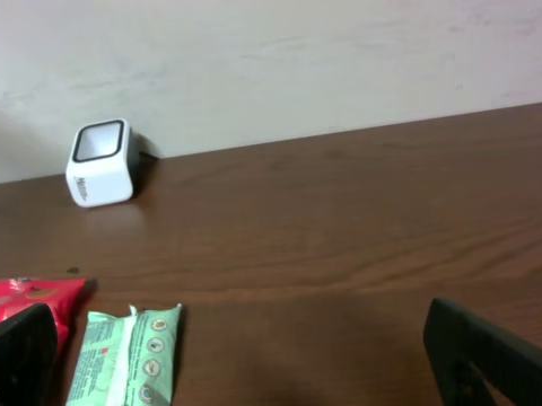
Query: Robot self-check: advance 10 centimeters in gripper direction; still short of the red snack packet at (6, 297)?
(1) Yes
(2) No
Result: 1
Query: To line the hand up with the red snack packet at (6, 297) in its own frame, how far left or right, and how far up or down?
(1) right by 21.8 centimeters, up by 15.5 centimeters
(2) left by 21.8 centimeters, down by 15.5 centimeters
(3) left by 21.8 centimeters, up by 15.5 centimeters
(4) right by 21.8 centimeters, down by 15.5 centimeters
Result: 2
